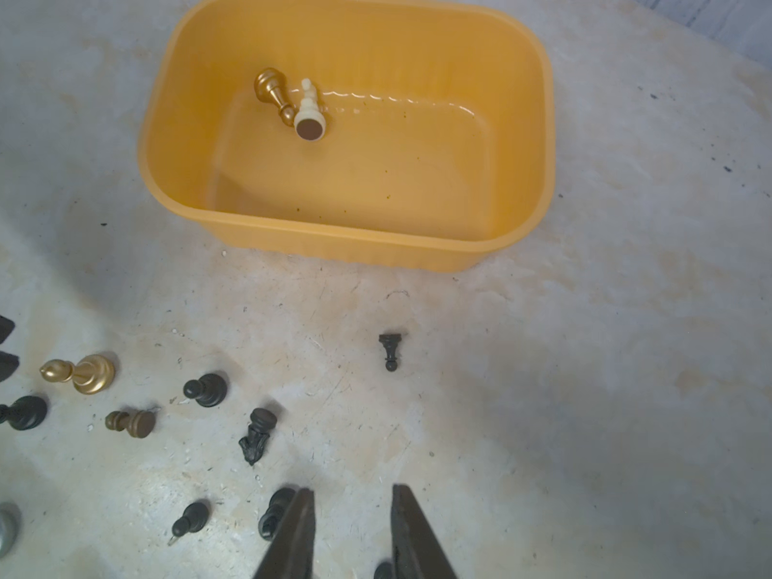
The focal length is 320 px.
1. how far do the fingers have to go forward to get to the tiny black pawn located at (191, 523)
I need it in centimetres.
5.3 centimetres
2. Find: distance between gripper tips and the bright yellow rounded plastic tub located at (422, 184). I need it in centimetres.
21.4 centimetres
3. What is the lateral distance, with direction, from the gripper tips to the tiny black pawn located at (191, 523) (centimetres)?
left: 9.7 centimetres
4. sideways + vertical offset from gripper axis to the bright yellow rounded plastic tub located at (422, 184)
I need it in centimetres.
right: 5.1 centimetres, up: 5.1 centimetres
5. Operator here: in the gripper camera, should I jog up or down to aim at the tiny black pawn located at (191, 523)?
down
